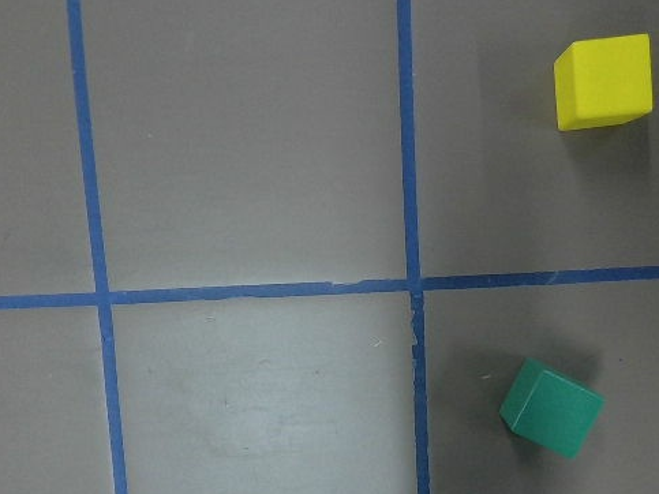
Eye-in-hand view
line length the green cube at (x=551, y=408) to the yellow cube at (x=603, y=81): 22.0 centimeters.
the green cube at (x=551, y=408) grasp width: 6.2 centimeters.
